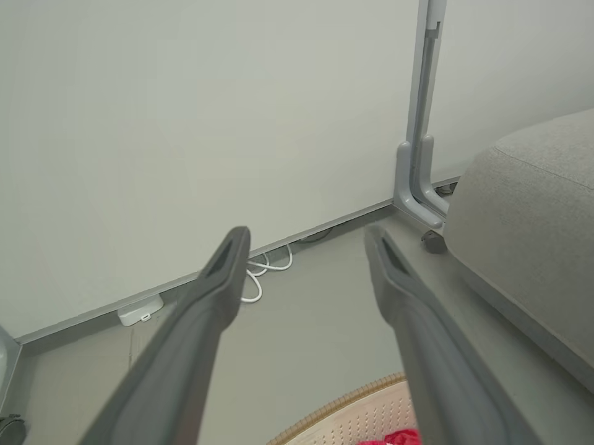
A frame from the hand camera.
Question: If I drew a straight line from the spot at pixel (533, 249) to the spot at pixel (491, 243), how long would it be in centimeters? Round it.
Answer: 7 cm.

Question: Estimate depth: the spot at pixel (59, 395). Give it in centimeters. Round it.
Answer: 59 cm.

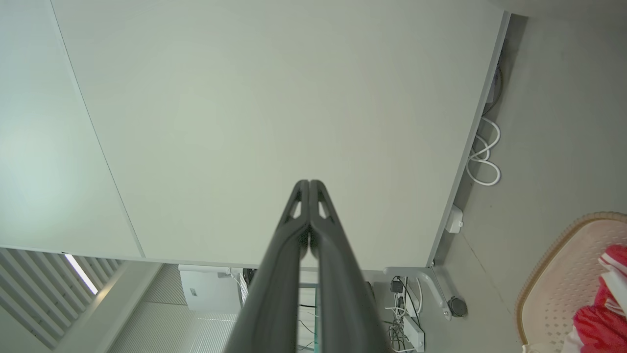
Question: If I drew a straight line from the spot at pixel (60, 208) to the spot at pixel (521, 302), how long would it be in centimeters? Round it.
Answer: 144 cm.

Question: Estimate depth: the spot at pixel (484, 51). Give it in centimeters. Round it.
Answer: 59 cm.

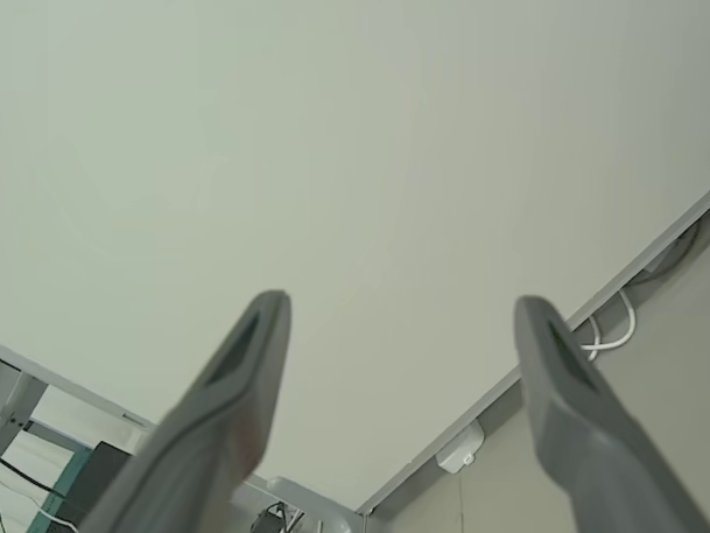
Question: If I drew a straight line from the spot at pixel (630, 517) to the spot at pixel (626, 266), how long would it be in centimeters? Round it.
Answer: 77 cm.

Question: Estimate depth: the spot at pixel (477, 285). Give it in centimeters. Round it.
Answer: 78 cm.

